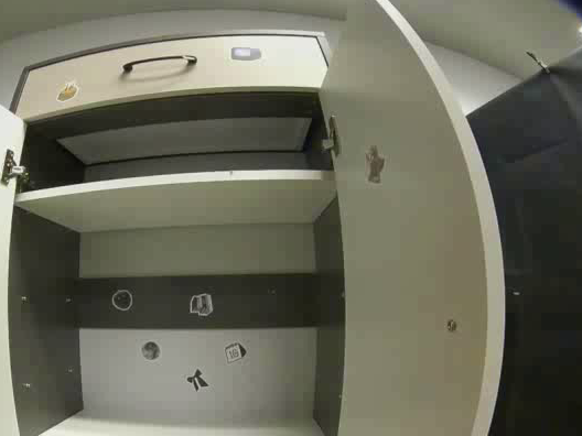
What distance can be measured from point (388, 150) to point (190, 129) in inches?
16.54

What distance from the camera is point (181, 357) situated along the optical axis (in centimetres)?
61.7

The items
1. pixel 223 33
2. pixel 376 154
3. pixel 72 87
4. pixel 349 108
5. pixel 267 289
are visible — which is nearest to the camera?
pixel 376 154

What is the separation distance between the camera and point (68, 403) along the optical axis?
48.5 cm

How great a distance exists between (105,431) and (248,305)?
39.6 cm

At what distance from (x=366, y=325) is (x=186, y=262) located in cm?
44.6

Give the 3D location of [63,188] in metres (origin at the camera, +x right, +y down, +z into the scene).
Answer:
(-0.321, -0.065, 0.434)

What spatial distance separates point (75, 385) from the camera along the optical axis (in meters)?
0.528

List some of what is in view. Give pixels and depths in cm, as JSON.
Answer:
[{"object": "open shoe cabinet", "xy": [189, 204], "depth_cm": 54.9}]

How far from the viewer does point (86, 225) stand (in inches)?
23.66

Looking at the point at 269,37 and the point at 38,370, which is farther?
the point at 269,37

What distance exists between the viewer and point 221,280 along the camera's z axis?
68.6 cm

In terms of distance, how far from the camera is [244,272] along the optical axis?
698 millimetres

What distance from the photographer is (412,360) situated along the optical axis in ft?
0.847

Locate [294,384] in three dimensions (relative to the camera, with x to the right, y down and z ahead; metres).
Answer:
(0.023, 0.373, 0.634)

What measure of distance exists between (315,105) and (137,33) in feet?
4.898

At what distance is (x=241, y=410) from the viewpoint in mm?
599

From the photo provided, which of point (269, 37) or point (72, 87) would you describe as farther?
point (269, 37)
